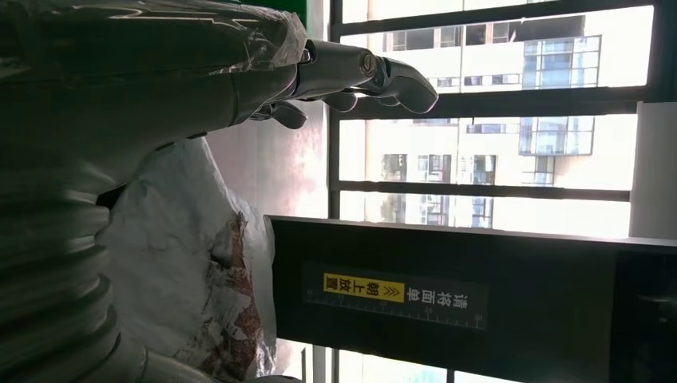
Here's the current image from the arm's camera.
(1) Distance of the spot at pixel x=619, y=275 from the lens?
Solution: 0.297 metres
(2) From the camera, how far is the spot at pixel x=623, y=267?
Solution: 0.296 metres
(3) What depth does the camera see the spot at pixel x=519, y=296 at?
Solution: 0.324 metres
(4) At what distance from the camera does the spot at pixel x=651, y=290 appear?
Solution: 0.290 metres
